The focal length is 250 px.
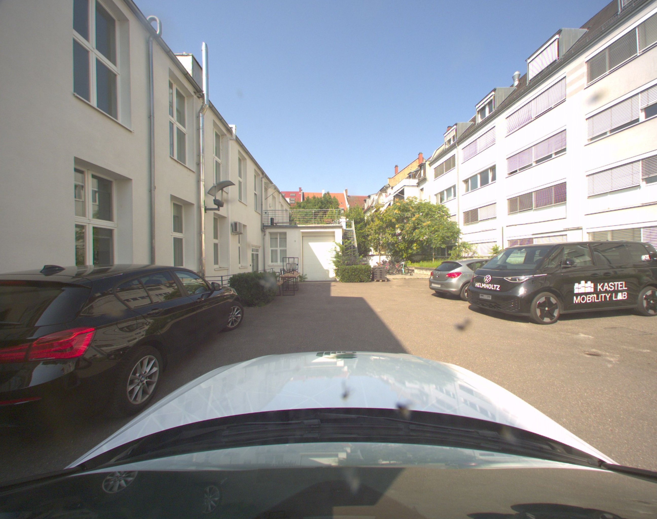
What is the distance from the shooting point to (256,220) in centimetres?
1644

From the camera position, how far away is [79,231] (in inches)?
194

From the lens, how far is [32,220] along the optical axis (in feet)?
13.4

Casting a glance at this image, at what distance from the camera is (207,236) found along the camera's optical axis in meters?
9.92

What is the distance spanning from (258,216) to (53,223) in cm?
1276

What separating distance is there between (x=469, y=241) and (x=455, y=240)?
2169 millimetres

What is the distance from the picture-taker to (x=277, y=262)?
715 inches

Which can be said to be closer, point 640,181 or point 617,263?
point 617,263

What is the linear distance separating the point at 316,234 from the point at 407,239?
1014cm

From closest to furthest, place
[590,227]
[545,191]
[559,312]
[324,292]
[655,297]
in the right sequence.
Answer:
[559,312] → [655,297] → [324,292] → [590,227] → [545,191]

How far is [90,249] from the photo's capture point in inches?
214

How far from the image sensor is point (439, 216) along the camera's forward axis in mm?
24155

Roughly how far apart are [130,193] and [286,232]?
12067 millimetres

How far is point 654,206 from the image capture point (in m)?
10.8

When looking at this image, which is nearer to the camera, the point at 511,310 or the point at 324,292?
the point at 511,310

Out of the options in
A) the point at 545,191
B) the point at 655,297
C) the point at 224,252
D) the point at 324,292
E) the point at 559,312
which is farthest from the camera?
the point at 545,191

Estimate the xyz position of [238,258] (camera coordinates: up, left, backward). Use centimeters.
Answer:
(-4, 504, -1306)

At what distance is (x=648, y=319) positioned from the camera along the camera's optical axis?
5702 millimetres

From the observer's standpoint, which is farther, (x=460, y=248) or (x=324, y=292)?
(x=460, y=248)

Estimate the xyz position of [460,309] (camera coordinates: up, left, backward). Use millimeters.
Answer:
(-1481, -3749, -7203)

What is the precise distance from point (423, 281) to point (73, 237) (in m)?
15.2

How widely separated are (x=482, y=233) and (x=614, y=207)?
9088mm

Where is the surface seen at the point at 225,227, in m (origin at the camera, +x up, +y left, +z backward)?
(1.42, 5.14, -11.76)
